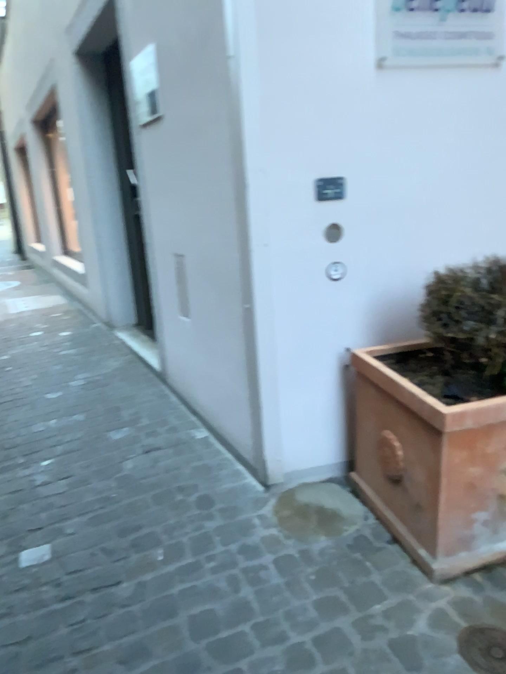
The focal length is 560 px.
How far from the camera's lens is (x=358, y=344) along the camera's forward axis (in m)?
2.10

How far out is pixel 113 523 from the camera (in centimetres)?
202

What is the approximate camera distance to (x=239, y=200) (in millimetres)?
1967

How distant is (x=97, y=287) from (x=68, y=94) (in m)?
1.48

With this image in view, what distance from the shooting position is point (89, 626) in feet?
5.16

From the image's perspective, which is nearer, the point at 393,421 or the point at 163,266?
the point at 393,421

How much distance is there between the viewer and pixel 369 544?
181cm

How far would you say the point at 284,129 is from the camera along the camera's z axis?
1.86 meters

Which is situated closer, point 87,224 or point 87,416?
point 87,416

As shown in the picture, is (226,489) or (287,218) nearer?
(287,218)

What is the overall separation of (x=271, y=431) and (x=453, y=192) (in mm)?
1127

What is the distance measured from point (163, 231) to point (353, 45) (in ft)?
4.36

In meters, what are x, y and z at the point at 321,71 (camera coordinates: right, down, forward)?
(0.23, -0.86, 1.85)

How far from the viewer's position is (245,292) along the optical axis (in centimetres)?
207

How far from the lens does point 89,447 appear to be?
2598 mm

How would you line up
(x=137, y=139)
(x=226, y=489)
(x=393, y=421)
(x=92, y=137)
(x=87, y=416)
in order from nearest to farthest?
(x=393, y=421), (x=226, y=489), (x=137, y=139), (x=87, y=416), (x=92, y=137)

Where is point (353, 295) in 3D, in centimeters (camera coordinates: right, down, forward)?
(38, -13, 206)

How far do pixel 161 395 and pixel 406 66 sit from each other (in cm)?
207

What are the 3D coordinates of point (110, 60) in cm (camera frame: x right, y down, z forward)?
(-100, -190, 393)

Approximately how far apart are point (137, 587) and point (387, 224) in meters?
1.49

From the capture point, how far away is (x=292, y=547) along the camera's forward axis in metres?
1.82

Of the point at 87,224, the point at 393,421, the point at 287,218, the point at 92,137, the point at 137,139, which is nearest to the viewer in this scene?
the point at 393,421

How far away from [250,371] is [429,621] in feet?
3.29
